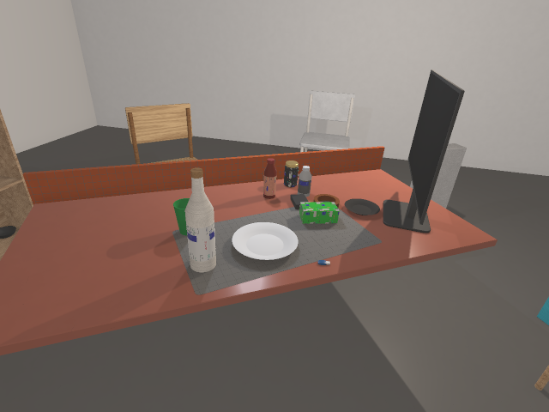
depth order the bottle at (200, 226) vs the spot at (184, 233) - farther: spot at (184, 233)
range to the plate at (362, 207) (inches): 51.9
the spot at (269, 237) depth (from camera) (inches): 43.0
measured depth of the monitor at (426, 154) (inches): 41.3
farther-by the spot at (421, 230) vs the spot at (195, 238) (inches): 11.9
further back: the spot at (235, 348) or the spot at (325, 203): spot at (235, 348)
the box at (318, 212) range from camera (inches): 46.1
the monitor at (426, 154) → the bottle at (200, 226) length (inches): 29.8
